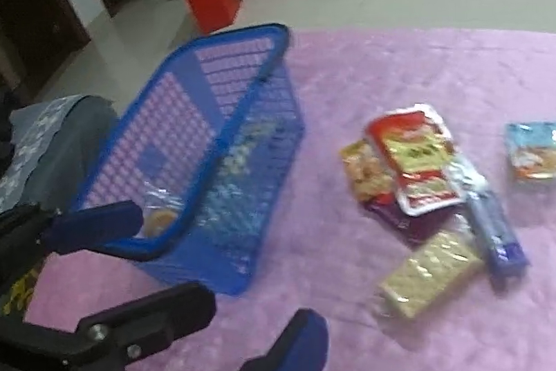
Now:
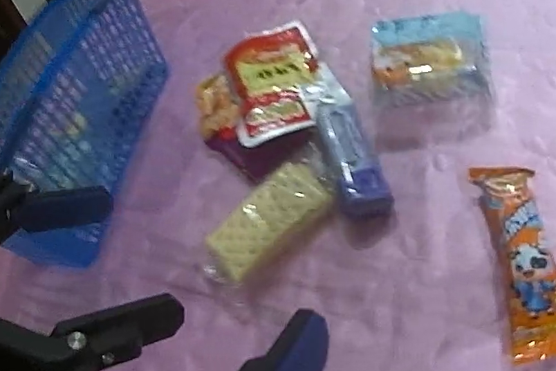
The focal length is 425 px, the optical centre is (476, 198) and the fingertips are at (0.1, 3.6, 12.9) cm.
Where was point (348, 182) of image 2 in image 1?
[500, 252]
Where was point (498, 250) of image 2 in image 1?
out of view
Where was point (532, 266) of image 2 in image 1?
out of view
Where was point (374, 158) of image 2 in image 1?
[513, 233]
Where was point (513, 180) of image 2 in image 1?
out of view
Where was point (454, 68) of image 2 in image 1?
out of view
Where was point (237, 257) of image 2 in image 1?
[409, 301]
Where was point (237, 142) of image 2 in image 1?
[397, 208]
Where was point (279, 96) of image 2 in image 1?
[429, 175]
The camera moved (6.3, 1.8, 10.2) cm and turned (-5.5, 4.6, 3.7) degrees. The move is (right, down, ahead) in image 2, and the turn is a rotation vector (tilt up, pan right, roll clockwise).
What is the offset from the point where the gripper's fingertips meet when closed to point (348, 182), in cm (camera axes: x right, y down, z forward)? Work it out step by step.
Same point in image 1: (500, 252)
Lens distortion: small
Without the rotation = (500, 252) rotated by (5.5, -4.6, -3.7) degrees = (468, 210)
Parallax in x = 468 − 348 = 120 px
Pixels from centre = 468 − 476 = -8 px
Depth = (focal length × move right − pixels from centre × move ahead) ÷ parallax = (425 × 6.3 − (-8) × 10.2) ÷ 120 = (2677.5 − (-81.6)) ÷ 120 = 2759.1 ÷ 120 = 23.0 cm
Right of the camera ≈ -7.2 cm
Down from the camera ≈ -0.9 cm
Offset = (right, down, depth) − fingertips = (-7.2, -0.9, 23.0) − (0.1, 3.6, 12.9) = (-7.3, -4.5, 10.1) cm
Between the fingers? no
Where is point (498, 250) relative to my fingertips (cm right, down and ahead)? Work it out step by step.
Same point in image 1: out of view, so can't triangulate
Depth by eye ≈ 21.9 cm
Right of the camera = (x − centre x) × depth ÷ focal length = (498 − 476) × 21.9 ÷ 425 = 1.1 cm
Down from the camera = (y − centre y) × depth ÷ focal length = (250 − 198) × 21.9 ÷ 425 = 2.7 cm
Offset = (right, down, depth) − fingertips = (1.1, 2.7, 21.9) − (0.1, 3.6, 12.9) = (1.0, -0.9, 9.0) cm
Between the fingers? no
